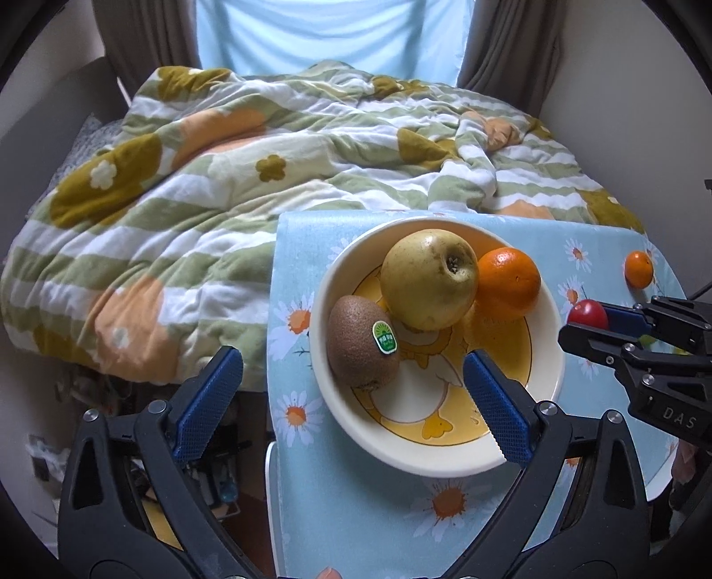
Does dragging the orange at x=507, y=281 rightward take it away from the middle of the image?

yes

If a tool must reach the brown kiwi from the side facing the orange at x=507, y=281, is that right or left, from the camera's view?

right

